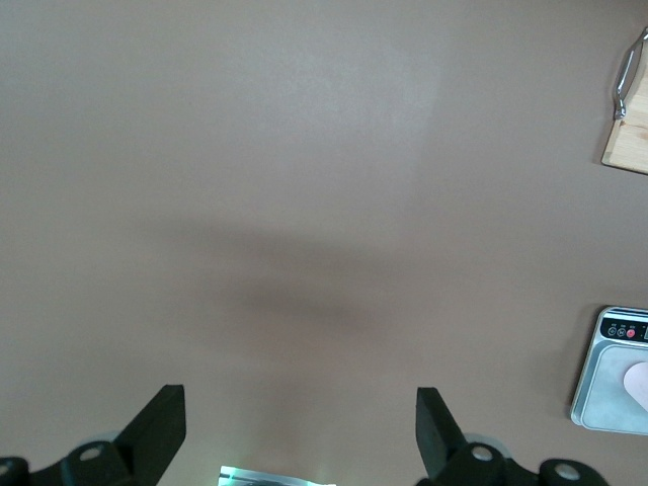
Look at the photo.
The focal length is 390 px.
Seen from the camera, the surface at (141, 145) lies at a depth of 52.8 cm.
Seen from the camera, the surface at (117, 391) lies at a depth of 61.4 cm.
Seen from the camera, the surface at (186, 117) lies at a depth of 52.1 cm.
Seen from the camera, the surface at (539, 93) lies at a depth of 52.1 cm.
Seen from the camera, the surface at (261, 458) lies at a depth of 64.7 cm.
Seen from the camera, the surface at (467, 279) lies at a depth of 58.1 cm.
